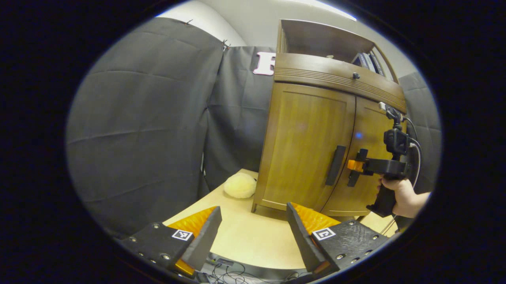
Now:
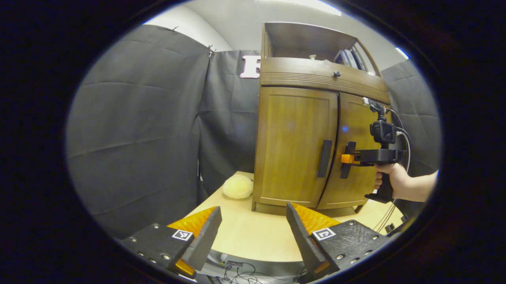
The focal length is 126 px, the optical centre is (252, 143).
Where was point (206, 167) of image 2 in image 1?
[211, 161]
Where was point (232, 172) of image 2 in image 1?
[236, 170]
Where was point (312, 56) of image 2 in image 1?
[329, 57]
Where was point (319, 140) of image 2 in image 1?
[331, 145]
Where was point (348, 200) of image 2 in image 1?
[352, 210]
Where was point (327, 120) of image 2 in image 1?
[341, 123]
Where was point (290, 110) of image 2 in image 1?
[304, 109]
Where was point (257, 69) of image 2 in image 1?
[272, 66]
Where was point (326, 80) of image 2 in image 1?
[344, 81]
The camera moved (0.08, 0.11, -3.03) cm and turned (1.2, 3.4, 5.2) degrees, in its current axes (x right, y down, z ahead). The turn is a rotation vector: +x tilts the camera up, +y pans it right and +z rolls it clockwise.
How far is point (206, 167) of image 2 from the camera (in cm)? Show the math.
Match in image 1: (211, 161)
Lens distortion: small
Without the rotation = (211, 161) rotated by (-1.2, -3.4, -5.2) degrees = (204, 168)
Shift in x = 204 - 206 = -2 px, too small to triangulate
Depth ≈ 111.6 cm
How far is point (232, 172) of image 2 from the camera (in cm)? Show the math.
Match in image 1: (236, 170)
Lens distortion: too large to triangulate
Depth ≈ 109.8 cm
